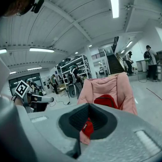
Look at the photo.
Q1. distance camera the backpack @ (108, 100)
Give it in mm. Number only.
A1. 398

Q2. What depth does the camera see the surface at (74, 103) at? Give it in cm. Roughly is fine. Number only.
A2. 178

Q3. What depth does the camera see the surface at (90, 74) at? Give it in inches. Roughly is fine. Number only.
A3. 109

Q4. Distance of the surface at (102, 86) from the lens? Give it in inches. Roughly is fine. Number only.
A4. 24

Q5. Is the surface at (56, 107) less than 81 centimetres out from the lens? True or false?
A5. false

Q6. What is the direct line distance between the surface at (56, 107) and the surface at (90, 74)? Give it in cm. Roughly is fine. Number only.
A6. 239

